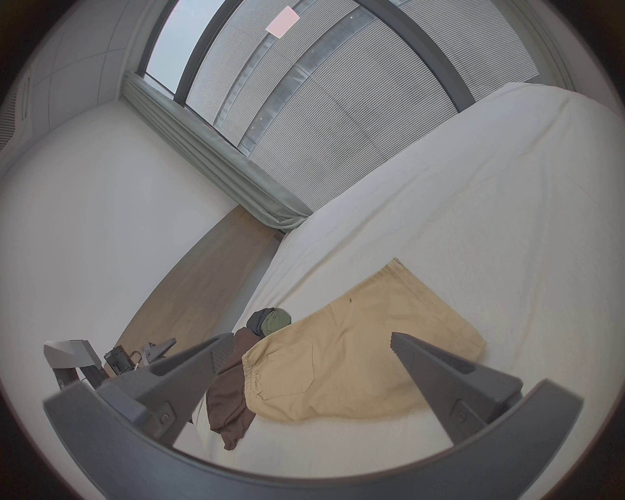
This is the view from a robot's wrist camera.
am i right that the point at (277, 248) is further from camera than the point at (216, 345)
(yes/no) Yes.
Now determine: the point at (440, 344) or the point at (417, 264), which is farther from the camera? The point at (417, 264).
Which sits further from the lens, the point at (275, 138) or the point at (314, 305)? The point at (275, 138).
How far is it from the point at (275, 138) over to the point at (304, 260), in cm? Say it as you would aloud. Ninety-four centimetres.
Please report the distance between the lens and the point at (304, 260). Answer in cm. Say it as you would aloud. Seventy-five centimetres.
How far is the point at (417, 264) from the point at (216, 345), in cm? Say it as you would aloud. Thirty-four centimetres.
